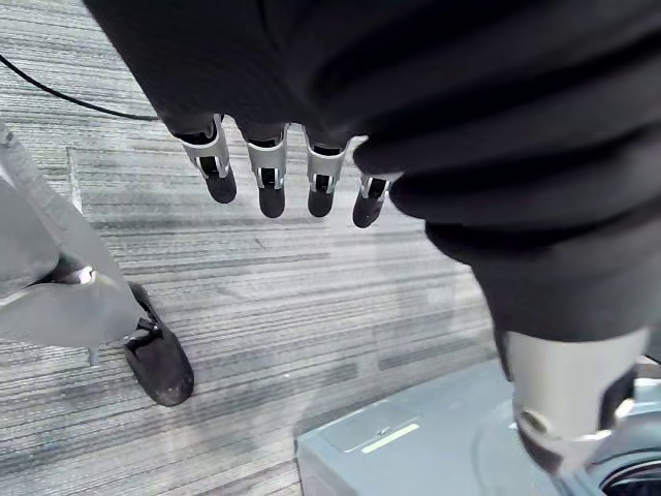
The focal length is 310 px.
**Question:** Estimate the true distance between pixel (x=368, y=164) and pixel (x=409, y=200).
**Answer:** 1.2 centimetres.

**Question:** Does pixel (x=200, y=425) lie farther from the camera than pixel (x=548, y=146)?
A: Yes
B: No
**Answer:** A

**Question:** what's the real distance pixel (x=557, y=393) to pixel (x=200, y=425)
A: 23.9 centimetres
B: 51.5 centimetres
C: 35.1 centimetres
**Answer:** B

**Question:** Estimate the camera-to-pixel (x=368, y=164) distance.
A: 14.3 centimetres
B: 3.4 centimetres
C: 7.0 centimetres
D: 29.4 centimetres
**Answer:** C

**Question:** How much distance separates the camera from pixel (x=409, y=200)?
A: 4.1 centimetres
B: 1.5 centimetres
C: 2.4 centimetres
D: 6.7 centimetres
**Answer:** D

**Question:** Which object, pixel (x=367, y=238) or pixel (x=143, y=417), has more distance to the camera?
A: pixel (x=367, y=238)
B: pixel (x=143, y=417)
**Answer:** A

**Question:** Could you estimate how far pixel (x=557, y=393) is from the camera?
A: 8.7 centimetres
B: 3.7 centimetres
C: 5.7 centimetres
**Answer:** A

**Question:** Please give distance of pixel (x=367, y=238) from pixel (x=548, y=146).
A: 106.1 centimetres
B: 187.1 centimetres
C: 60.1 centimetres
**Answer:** C

